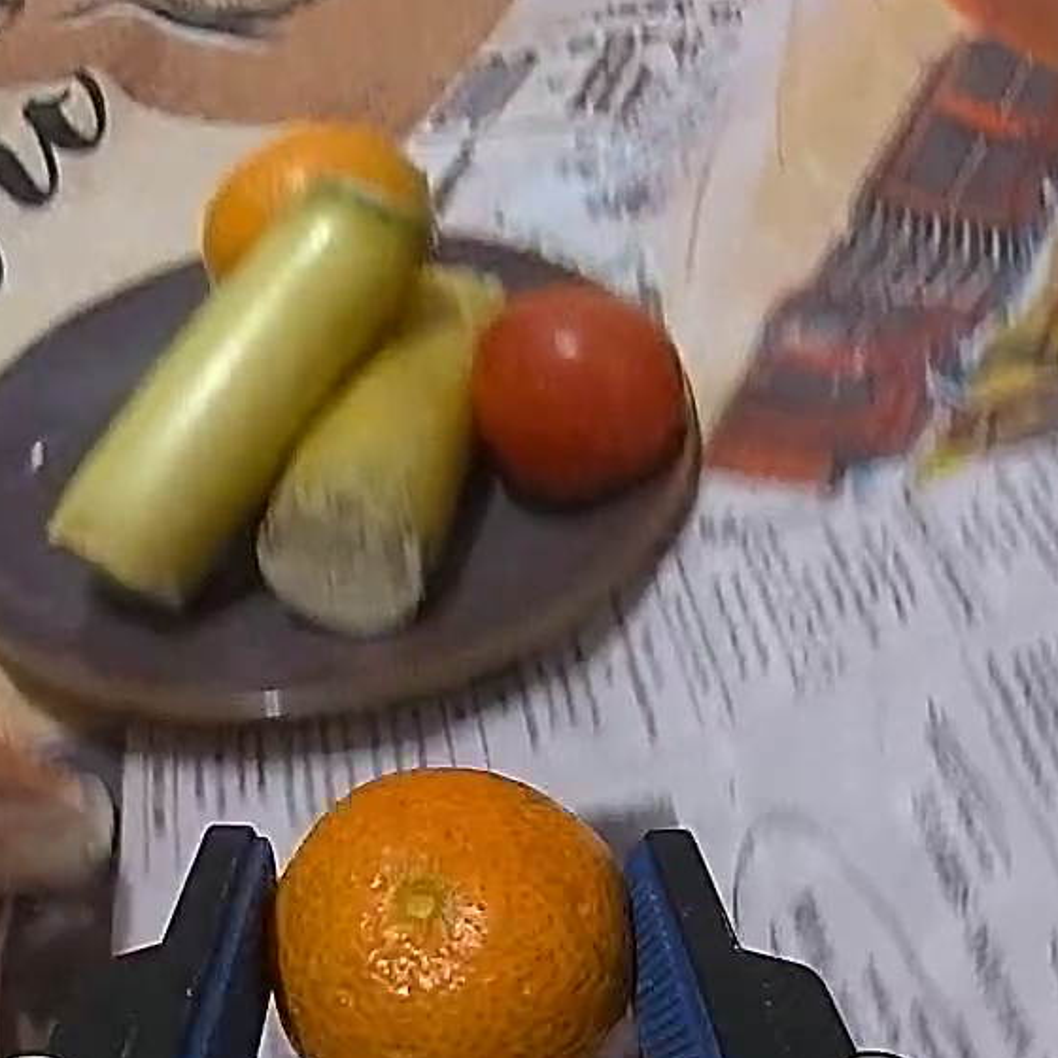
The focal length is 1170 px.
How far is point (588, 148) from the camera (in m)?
0.388
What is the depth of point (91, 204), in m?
0.428
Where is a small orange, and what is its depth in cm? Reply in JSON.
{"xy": [446, 913], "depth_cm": 10.4}
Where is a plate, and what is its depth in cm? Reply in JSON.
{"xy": [520, 580], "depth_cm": 25.4}
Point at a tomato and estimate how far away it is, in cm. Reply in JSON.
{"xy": [582, 401], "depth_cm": 25.6}
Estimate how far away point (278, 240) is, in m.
0.262
